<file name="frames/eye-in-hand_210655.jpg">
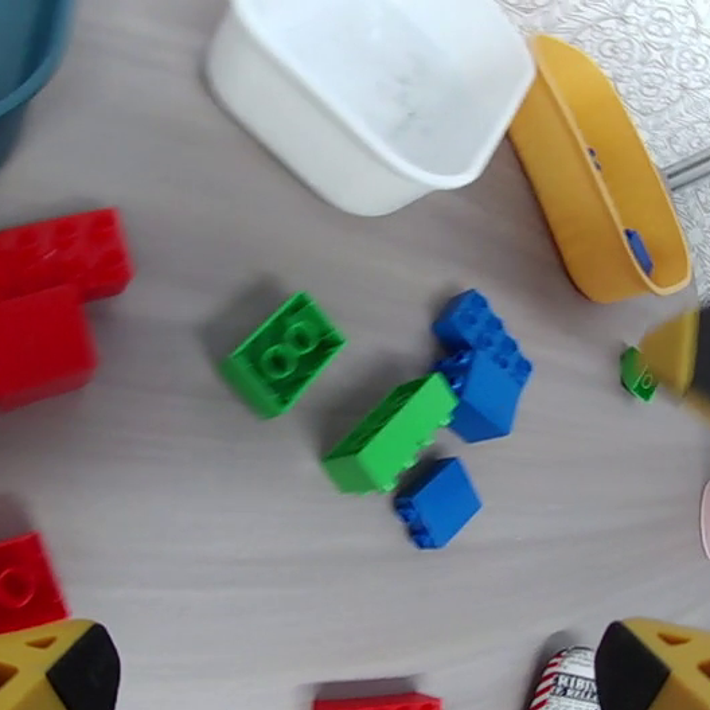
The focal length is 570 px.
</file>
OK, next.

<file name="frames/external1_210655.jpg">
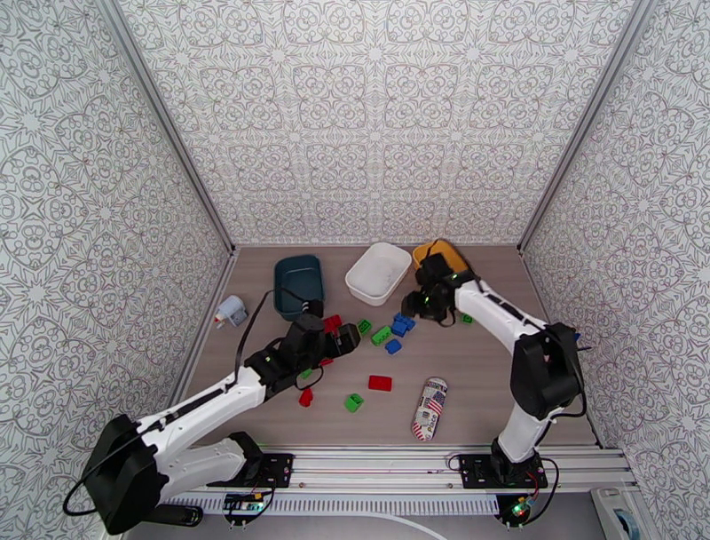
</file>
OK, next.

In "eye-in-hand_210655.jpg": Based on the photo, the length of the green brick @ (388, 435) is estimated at 7.2 cm.
